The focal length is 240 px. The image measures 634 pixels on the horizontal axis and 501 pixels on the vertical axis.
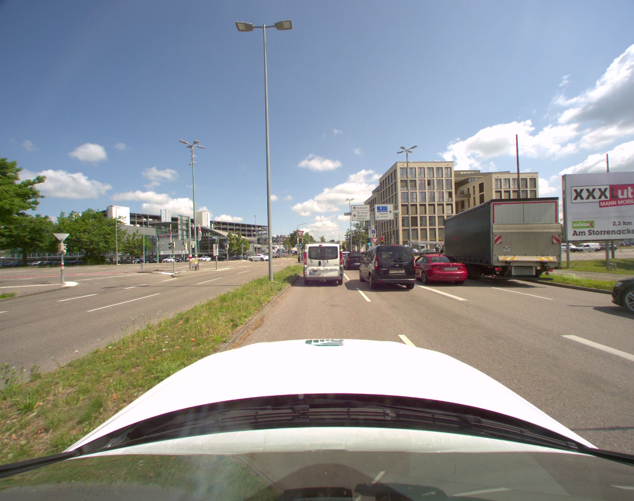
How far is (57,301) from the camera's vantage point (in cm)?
957

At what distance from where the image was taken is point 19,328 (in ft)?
17.8

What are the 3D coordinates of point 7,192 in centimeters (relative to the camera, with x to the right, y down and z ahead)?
(-2554, -452, 1930)

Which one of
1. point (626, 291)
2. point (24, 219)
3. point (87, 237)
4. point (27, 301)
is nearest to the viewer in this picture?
point (626, 291)

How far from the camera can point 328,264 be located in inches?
419

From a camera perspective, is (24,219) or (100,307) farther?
(24,219)

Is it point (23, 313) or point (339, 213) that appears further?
point (339, 213)

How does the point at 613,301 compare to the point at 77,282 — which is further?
the point at 77,282

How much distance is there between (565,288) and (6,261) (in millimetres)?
117940

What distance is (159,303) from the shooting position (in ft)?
25.6

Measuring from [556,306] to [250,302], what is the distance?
26.7ft

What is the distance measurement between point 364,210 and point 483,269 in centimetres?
1539

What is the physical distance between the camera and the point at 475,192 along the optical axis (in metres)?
78.1

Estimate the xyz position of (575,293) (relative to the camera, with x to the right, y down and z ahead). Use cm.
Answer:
(896, 153, 836)

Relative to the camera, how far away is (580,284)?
31.1 feet

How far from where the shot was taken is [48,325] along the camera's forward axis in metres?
5.60

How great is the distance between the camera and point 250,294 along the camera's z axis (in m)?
7.69

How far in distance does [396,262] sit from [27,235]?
2928 inches

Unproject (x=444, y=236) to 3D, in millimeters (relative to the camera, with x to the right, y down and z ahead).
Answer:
(8471, -869, 16370)

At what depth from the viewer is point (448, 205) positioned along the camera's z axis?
6947cm

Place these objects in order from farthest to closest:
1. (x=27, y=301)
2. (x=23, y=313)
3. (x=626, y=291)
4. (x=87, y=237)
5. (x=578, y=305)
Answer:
(x=87, y=237)
(x=27, y=301)
(x=23, y=313)
(x=578, y=305)
(x=626, y=291)

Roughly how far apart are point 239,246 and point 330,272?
48642 mm

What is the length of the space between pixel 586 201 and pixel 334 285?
17.4 meters
